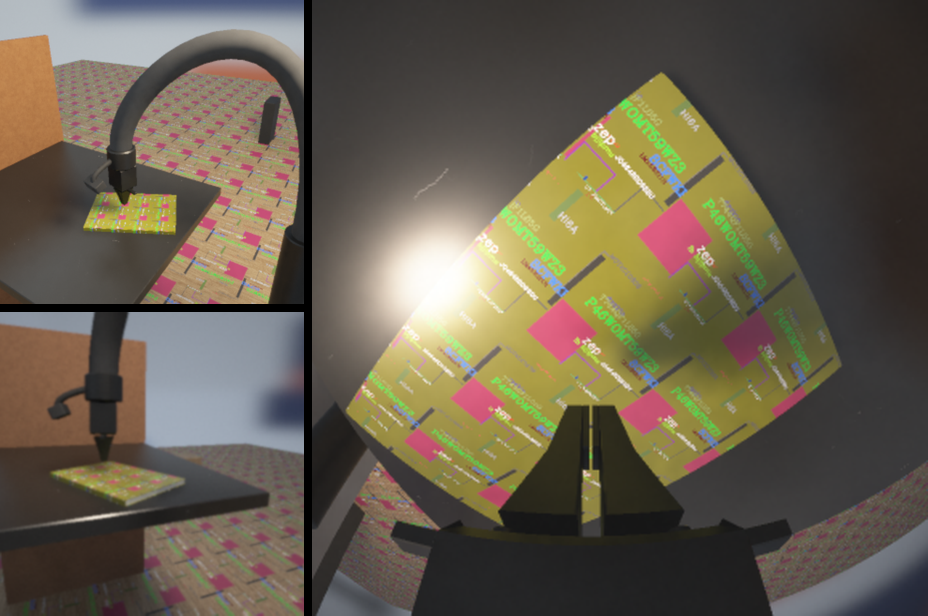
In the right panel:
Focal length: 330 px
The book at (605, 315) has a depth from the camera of 127 mm.
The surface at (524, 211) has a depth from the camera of 109 mm.
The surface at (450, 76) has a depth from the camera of 94 mm.
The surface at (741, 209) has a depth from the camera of 114 mm.
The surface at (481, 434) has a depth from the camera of 149 mm.
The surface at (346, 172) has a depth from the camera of 102 mm.
